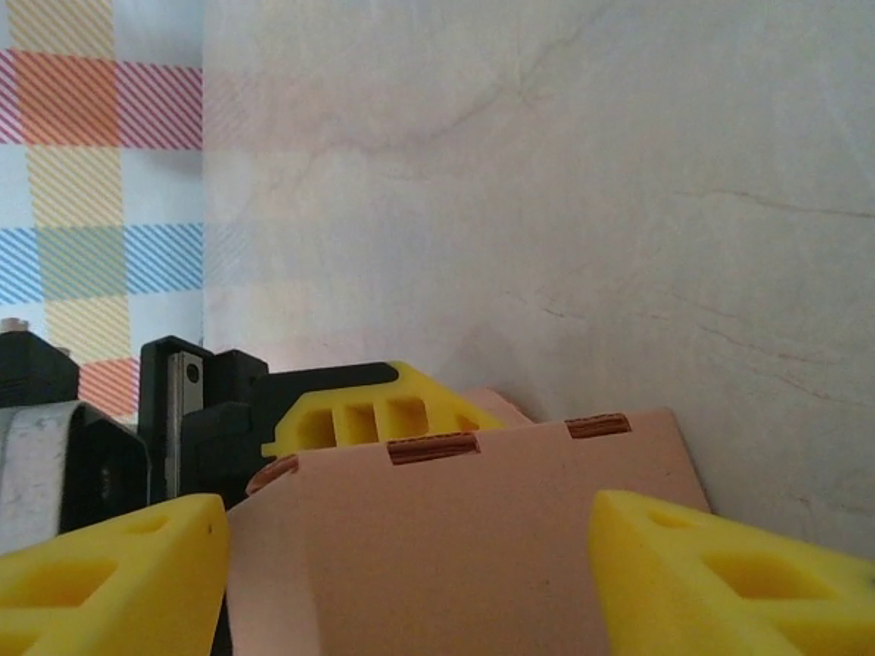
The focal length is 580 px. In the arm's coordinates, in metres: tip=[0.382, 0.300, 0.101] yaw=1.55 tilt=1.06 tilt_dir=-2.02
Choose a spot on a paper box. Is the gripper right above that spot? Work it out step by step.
Paper box: pixel (449, 539)
Spot straight below the gripper: (718, 430)
Gap right in the image ≈ -0.008 m
Gap up in the image ≈ -0.010 m
Image right, in the arm's axes = (cos(yaw), sin(yaw)) = (cos(1.55), sin(1.55)) = (0.021, 1.000)
Image up, in the arm's axes = (-sin(yaw), cos(yaw)) = (-1.000, 0.021)
Move = gap right × image right + gap up × image up = -0.008 × (0.021, 1.000) + (-0.010) × (-1.000, 0.021) = (0.010, -0.008) m
Goal = tip + move = (0.382, 0.300) + (0.010, -0.008) = (0.392, 0.292) m
Distance to move = √(0.010² + (-0.008)²) = 0.013 m
Lined up (within 0.02 m)? 0.013 < 0.02, so yes
